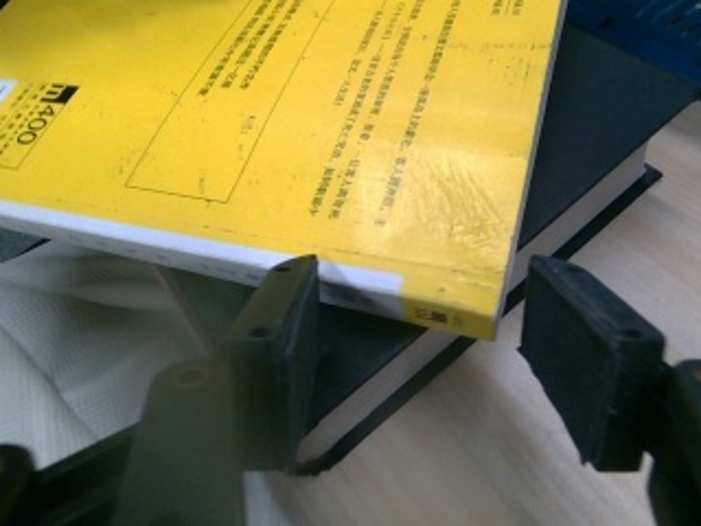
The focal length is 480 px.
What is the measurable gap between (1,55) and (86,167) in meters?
0.089

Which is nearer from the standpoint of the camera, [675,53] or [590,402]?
[590,402]

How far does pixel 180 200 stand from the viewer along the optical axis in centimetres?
12.8

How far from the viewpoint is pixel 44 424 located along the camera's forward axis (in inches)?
7.90

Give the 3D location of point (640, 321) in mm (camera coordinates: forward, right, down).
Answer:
(68, 43, 9)

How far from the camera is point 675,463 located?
0.199 ft

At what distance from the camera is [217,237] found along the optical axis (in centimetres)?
10.2

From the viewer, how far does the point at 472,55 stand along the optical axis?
111 mm

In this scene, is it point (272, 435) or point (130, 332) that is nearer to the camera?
point (272, 435)

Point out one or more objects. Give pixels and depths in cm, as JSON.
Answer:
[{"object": "yellow paperback", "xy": [299, 108], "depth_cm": 11.9}]

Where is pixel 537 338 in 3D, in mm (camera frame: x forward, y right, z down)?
(90, 36, 15)

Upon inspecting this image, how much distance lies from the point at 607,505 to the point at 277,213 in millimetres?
107

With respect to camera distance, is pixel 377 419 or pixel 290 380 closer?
pixel 290 380

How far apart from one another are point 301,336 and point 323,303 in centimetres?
4.1

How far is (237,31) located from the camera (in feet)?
0.510

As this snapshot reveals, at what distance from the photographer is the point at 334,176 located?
0.102 m

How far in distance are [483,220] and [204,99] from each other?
96 millimetres

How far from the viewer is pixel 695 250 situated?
140mm
